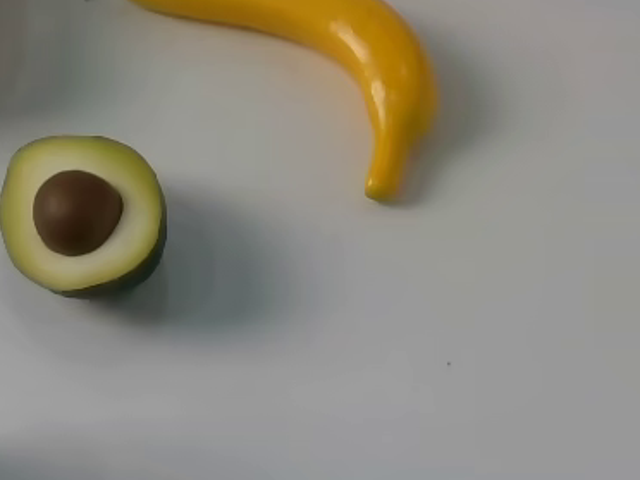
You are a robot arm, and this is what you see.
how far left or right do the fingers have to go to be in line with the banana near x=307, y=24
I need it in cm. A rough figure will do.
right 3cm
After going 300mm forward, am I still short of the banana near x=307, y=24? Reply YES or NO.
YES
